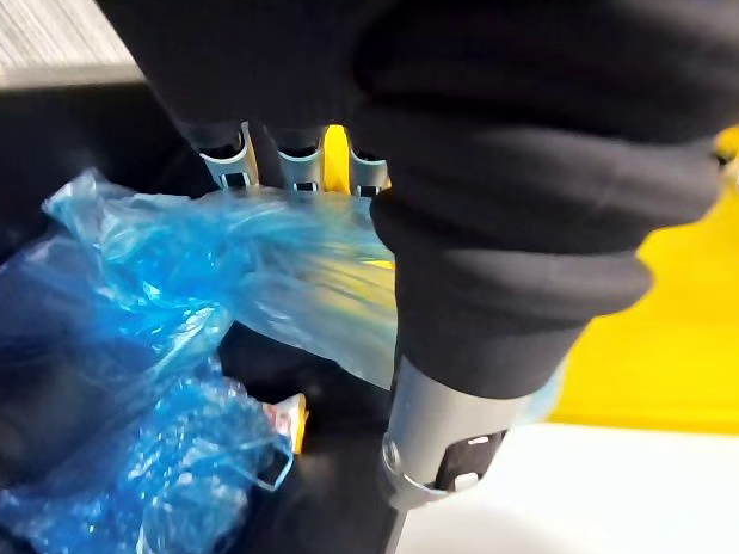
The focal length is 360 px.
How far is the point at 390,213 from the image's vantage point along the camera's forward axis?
0.068 metres

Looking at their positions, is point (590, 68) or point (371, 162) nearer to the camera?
point (590, 68)

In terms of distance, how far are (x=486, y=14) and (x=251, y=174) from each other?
0.406 feet

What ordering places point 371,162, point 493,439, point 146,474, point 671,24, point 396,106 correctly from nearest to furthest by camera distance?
point 671,24 < point 396,106 < point 493,439 < point 371,162 < point 146,474

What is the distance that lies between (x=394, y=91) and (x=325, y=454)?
1.277 feet

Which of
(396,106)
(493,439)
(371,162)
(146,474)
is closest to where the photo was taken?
(396,106)

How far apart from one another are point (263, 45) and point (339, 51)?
13 millimetres

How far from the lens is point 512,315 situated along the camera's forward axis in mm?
61

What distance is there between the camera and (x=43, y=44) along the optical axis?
52.2 centimetres

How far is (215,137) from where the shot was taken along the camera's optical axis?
12.0cm

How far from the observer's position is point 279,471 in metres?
0.363

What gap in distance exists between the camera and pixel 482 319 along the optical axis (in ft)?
0.210

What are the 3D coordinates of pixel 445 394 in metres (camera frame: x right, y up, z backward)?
(0.018, -0.027, -0.081)

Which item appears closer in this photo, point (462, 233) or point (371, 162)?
point (462, 233)

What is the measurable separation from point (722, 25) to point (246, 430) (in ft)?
1.251

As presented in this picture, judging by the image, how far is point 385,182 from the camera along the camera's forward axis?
163 mm

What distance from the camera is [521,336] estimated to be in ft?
0.213

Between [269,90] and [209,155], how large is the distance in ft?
0.258

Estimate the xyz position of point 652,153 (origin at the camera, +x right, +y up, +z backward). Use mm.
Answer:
(39, 17, -49)

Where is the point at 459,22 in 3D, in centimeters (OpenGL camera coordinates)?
(1.2, 3.3, -4.7)

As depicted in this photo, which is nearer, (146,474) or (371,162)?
(371,162)

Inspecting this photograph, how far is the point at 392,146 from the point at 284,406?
0.360 metres

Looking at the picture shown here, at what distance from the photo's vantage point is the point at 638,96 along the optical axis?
0.043 metres
